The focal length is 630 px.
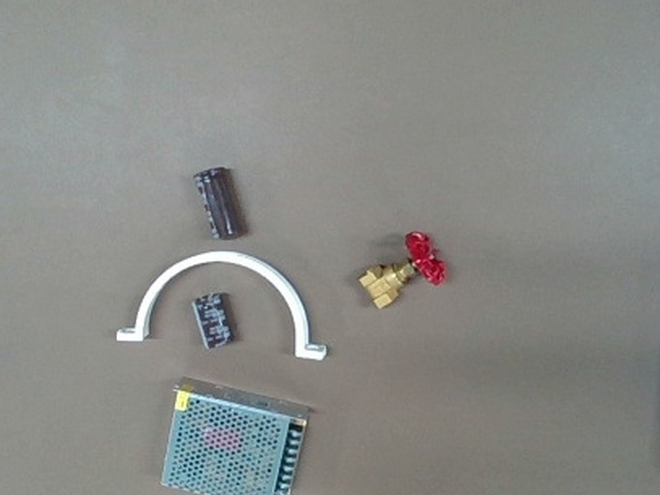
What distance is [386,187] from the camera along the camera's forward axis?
1.938 ft

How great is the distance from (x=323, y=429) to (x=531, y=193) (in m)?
0.299

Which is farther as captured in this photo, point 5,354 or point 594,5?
point 5,354

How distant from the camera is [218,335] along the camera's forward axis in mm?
581

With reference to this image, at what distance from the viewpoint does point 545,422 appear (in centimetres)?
60.9

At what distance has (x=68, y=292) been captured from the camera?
0.607 meters

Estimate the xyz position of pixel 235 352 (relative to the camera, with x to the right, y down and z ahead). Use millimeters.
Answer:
(-93, 104, 609)

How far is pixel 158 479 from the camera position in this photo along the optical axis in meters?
0.624

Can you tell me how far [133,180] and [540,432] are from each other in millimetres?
463

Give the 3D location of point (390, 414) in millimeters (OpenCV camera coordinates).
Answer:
(59, 165, 611)

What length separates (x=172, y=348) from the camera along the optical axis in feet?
2.002

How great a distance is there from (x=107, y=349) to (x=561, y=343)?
1.452 ft

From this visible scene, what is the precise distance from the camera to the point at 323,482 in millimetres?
620

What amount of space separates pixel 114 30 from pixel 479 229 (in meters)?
0.381

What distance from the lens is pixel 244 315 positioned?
0.606 meters

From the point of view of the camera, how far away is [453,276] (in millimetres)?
597

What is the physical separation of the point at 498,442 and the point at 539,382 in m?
0.072

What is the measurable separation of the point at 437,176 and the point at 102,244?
324 mm

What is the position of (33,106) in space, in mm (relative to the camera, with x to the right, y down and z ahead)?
(-279, -132, 590)

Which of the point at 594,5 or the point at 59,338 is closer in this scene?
the point at 594,5
